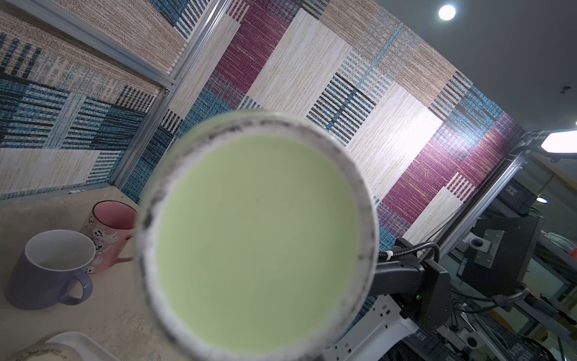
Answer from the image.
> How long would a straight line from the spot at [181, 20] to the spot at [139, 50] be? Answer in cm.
approximately 15.2 centimetres
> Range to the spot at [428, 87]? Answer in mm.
approximately 581 millimetres
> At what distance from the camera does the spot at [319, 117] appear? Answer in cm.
approximately 61.8 centimetres
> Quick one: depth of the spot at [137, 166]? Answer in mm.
approximately 695 millimetres
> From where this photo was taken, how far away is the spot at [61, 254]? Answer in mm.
approximately 369 millimetres
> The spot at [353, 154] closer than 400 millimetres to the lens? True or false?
false
